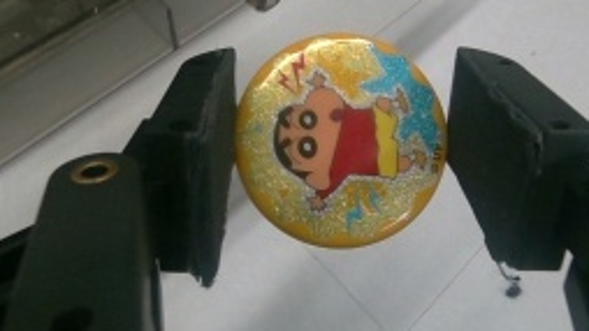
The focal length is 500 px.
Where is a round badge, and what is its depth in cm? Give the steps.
Position in the image: (339, 121)
Edges: (340, 35), (340, 246)
Size in pixels = 246 - 35 = 211 px
True size: about 4.3 cm
Distance = focal length * true size / size in pixels = 500 * 4.3 / 211 = 10.2 cm
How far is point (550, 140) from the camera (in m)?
0.077
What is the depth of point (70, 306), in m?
0.054
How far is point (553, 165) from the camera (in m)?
0.079
